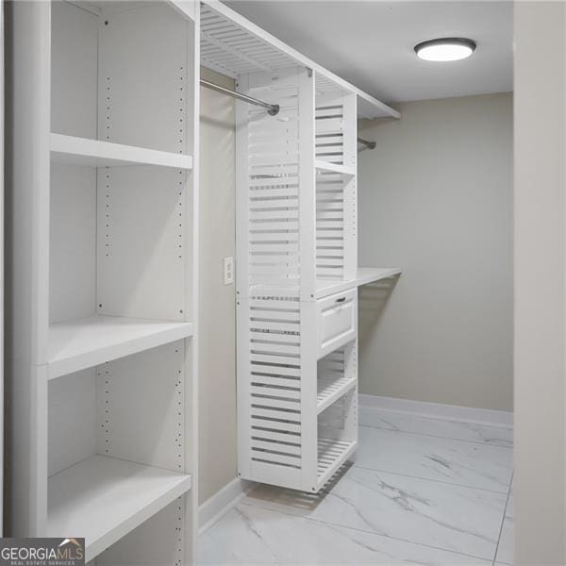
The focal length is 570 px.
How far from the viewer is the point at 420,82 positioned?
3469 millimetres

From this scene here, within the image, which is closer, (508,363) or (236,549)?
(236,549)

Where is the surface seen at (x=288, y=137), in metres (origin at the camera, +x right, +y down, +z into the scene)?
(0.02, -0.66, 2.61)

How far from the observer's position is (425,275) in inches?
160

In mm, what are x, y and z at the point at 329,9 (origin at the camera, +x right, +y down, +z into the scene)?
(183, -1070, 2248)

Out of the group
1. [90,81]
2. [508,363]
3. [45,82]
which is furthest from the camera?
[508,363]

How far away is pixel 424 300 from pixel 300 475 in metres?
1.86

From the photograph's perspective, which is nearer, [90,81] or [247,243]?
[90,81]

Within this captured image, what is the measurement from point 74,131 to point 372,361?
3.11 m

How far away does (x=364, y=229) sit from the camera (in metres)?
4.26

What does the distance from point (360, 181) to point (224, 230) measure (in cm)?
185

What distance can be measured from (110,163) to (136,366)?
0.58 meters

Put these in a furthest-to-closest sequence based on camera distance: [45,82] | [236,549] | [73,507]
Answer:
[236,549] → [73,507] → [45,82]

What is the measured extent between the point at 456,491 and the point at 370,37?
2.26 metres

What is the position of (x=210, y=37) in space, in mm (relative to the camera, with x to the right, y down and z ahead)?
(-266, -907, 2119)

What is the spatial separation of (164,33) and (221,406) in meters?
1.67

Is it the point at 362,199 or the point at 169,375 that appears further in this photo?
the point at 362,199

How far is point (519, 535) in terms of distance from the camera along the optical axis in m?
0.76

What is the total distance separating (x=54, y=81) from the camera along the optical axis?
1.59 meters

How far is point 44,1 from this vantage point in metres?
1.08

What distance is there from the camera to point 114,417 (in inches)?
67.4

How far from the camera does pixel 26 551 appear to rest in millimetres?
1115

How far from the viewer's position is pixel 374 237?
4.22 metres
